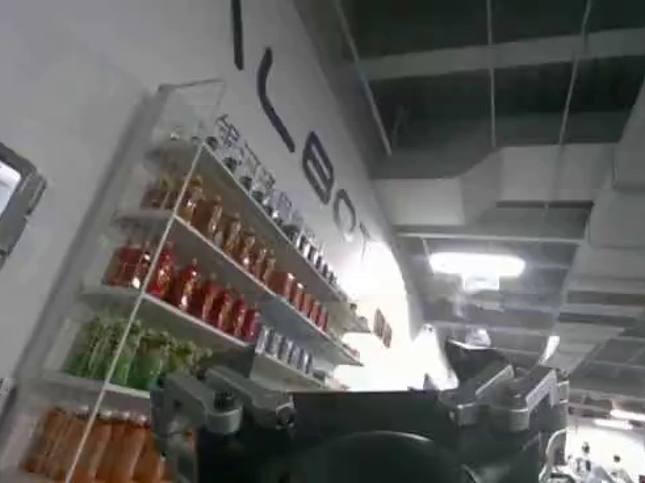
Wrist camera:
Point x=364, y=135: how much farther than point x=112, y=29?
9.2 ft.
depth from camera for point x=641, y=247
15.4 ft.
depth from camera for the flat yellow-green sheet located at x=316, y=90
Not in this picture.
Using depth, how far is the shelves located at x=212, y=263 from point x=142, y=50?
3.2 ft.
